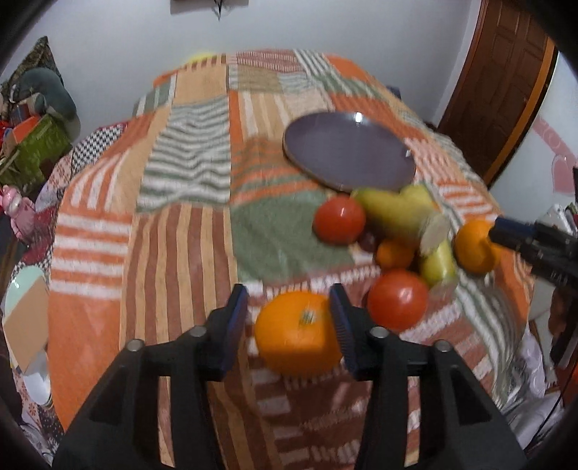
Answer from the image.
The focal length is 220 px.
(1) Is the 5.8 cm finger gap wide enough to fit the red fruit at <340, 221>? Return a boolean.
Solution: true
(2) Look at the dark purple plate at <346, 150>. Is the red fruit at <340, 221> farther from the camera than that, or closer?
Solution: closer
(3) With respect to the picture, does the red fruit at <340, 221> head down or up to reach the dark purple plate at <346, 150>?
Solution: up
